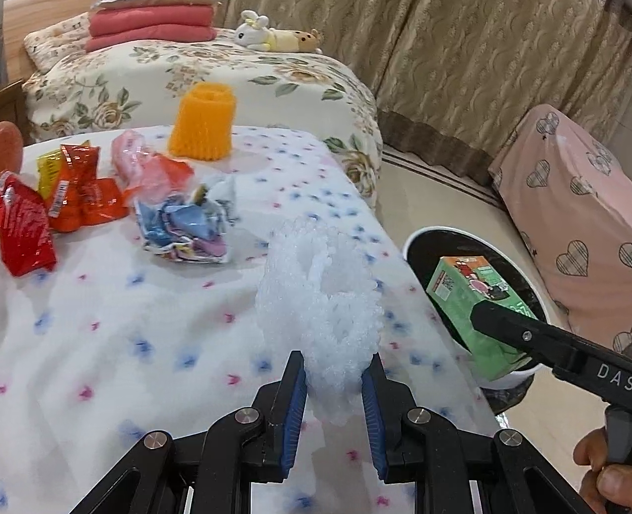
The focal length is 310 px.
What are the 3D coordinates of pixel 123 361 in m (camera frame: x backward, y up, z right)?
(-0.131, -0.052, -0.102)

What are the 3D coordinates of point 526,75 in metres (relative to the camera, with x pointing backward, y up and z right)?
(-1.386, 1.236, 1.347)

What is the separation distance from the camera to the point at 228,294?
0.180 metres

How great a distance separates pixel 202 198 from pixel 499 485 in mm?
202

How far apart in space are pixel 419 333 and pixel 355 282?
4.18 inches

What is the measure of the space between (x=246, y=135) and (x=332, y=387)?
13.13 inches

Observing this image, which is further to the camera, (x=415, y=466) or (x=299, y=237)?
(x=299, y=237)

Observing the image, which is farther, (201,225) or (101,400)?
(201,225)

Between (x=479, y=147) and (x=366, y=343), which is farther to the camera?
(x=479, y=147)

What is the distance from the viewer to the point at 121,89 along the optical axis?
2.457 ft

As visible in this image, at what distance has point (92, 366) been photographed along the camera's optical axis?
0.122m

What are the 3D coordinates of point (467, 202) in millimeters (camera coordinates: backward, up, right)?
(-1668, 341, 908)

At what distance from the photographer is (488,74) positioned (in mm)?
1477

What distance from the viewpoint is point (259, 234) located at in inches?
8.94

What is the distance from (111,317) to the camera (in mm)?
147

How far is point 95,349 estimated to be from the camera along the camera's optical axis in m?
0.129

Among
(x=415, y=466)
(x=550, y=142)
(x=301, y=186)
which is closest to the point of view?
(x=415, y=466)

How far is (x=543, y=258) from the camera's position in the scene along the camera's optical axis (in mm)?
1296

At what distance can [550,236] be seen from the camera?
1.251 meters

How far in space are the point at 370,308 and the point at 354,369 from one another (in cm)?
2.4

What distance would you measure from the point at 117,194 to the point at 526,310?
0.315 m

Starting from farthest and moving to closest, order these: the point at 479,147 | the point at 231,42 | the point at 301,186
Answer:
the point at 479,147 > the point at 231,42 > the point at 301,186
